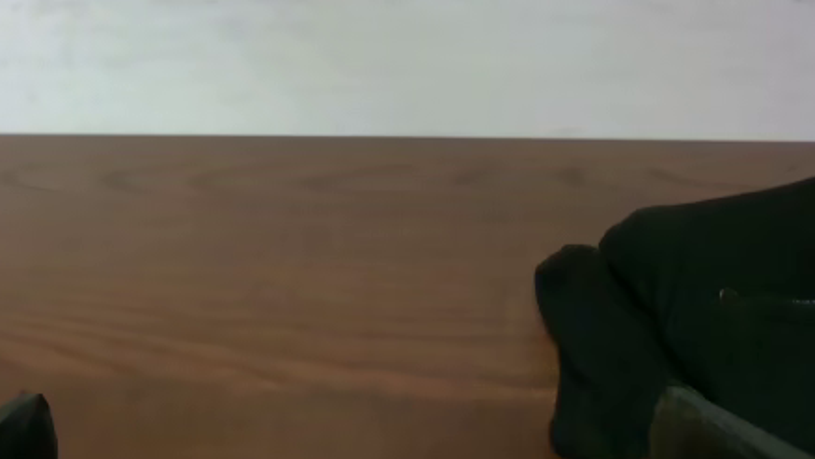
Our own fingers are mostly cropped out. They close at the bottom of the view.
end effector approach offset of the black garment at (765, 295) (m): 0.19
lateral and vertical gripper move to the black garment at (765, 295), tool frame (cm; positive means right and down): (+21, +9)
